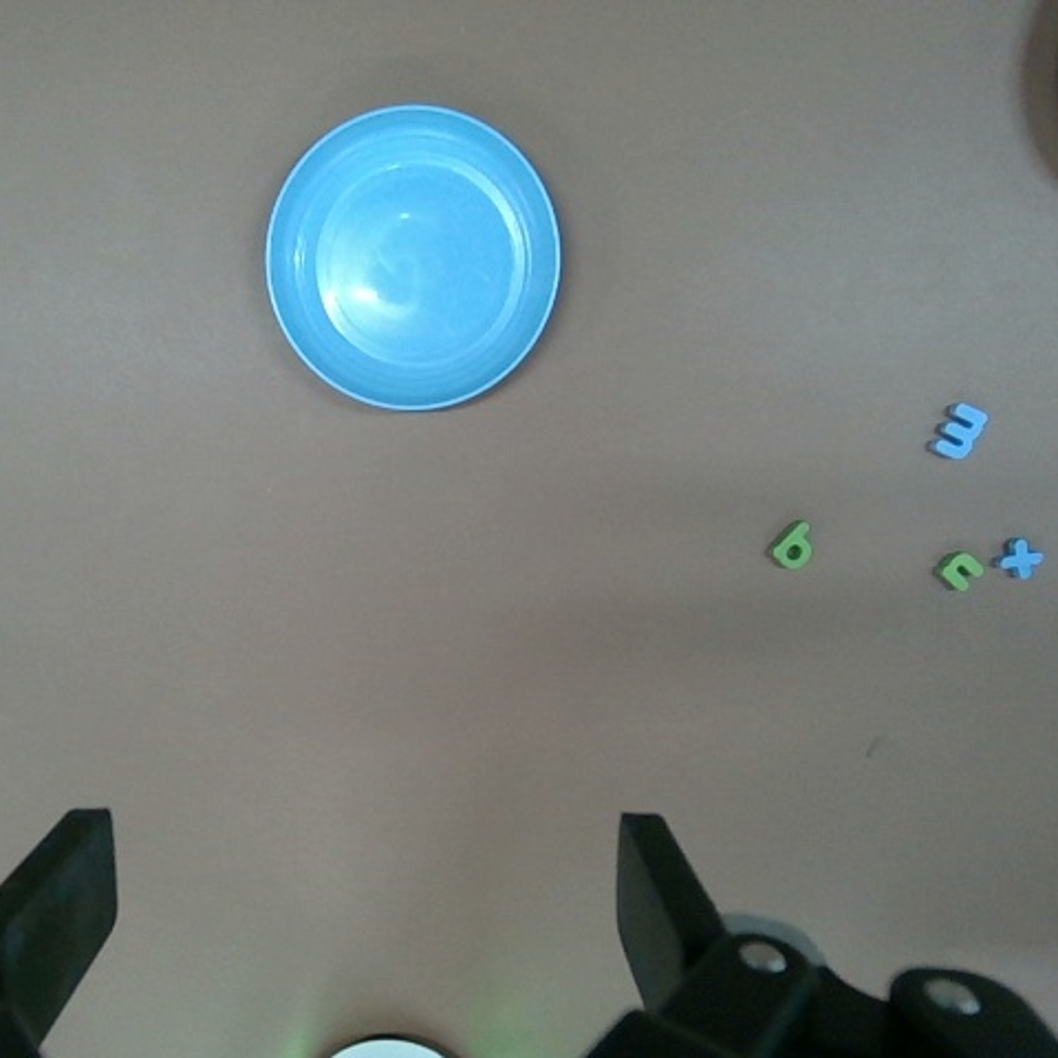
Prompt: How broad is the blue plate near column 413, row 258, in centimeters?
Response: 20.1

Prompt: What's the depth to the blue plate near column 413, row 258, in centimeters?
Response: 59.5

